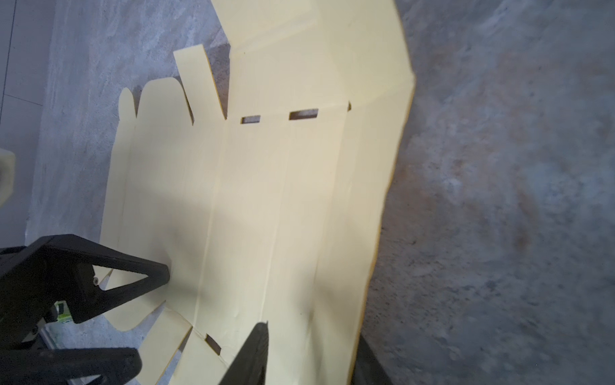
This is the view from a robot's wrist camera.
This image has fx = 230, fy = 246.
Operator: How far back from the lens is the point at (402,273)?
Robot: around 10 cm
Operator: Is the point at (33,175) less than 90 cm from the camera? (yes/no)
Robot: yes
Operator: How far is it from the point at (402,273) over to the point at (427,86)?
Robot: around 8 cm
Operator: I need the depth offset of the point at (177,147) relative to the point at (514,238), please.
Robot: around 11 cm
Operator: Measure the point at (514,238) to the point at (281,297), straight line.
Robot: around 11 cm
Operator: Compare the depth of the point at (461,187) and the point at (281,297); which is closer to the camera?
Robot: the point at (461,187)
Operator: i need the depth for the point at (427,86)
Robot: around 11 cm
